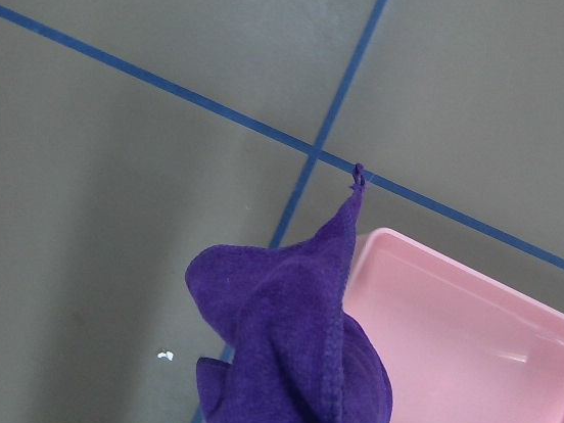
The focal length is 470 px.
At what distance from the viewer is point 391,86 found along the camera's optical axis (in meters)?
0.487

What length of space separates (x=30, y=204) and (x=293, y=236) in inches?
9.85

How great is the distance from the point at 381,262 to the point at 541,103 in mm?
249

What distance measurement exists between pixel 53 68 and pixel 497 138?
0.452 meters

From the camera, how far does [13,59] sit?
446mm

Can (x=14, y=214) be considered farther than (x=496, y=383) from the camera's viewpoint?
No

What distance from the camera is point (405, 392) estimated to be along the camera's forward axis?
0.484 metres

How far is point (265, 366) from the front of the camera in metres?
0.158

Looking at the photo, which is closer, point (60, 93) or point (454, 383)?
point (60, 93)

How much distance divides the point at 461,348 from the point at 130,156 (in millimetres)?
389

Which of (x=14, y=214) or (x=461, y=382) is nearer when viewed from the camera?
(x=14, y=214)

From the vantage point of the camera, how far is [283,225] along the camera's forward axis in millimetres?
475

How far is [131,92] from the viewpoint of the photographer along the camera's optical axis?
1.503 feet

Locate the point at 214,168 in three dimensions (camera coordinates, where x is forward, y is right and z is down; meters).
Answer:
(0.467, -0.067, -0.043)

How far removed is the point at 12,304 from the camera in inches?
17.58

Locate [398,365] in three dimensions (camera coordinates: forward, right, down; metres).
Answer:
(0.483, 0.120, 0.158)

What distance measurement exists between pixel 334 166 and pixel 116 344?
0.274 metres

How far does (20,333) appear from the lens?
1.468ft

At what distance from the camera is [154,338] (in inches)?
18.14

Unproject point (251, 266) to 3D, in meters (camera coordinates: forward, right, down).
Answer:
(0.264, -0.017, 0.030)

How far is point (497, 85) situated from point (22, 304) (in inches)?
20.67
